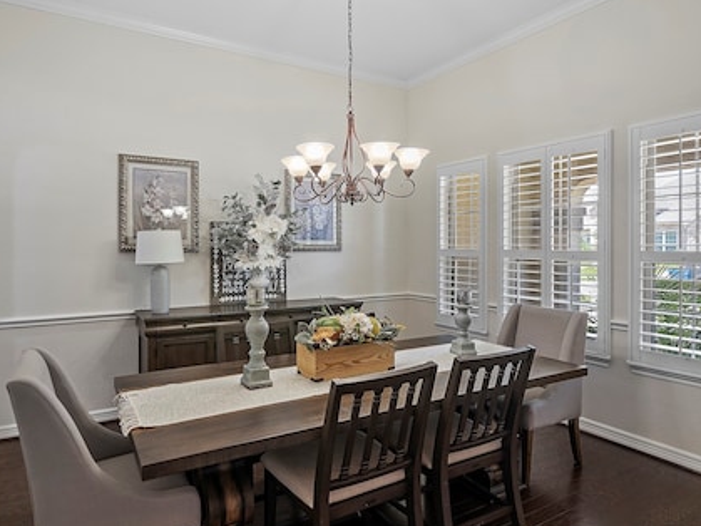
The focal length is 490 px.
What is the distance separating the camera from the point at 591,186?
380 centimetres

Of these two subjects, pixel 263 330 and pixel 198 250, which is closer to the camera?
pixel 263 330

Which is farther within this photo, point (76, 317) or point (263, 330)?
point (76, 317)

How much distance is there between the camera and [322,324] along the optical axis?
8.10ft

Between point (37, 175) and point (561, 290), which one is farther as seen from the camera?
point (561, 290)

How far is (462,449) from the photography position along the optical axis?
236 centimetres

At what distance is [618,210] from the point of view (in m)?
3.64

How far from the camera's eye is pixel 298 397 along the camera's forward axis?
7.25 feet

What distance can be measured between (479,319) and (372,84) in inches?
105

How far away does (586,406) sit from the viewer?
12.8 ft

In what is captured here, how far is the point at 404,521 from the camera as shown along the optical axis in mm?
2546

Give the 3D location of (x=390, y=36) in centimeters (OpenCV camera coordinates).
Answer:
(33, -200, 422)

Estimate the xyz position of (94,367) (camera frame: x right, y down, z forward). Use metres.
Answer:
(-2.03, 0.82, 3.70)

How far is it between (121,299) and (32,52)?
1.98 m

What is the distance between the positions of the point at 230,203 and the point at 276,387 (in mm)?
2325

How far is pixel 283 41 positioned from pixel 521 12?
77.6 inches

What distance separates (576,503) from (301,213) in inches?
122

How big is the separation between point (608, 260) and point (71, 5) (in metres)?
4.40

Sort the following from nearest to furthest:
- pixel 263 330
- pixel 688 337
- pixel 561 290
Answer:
pixel 263 330, pixel 688 337, pixel 561 290

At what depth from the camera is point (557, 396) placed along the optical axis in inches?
123

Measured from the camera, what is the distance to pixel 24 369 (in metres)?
1.71

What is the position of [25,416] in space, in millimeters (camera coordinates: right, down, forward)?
(-1082, 507, 1546)

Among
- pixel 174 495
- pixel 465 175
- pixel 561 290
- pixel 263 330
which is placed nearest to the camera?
pixel 174 495
